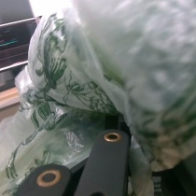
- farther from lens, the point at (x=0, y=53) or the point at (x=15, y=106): The point at (x=0, y=53)
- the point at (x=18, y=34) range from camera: 1.76 m
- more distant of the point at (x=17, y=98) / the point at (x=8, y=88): The point at (x=8, y=88)
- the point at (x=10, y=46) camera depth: 1.74 m
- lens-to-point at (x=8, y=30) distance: 1.72 m
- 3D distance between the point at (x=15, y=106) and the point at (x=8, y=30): 0.71 m
